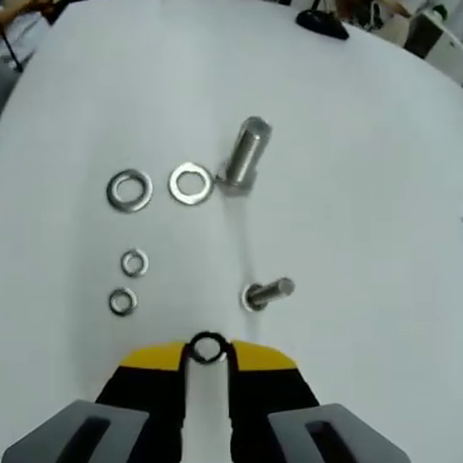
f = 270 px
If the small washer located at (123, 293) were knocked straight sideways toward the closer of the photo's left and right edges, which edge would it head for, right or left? left
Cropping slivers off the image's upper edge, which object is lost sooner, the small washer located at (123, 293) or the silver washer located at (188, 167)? the silver washer
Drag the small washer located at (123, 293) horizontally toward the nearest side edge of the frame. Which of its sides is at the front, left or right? left
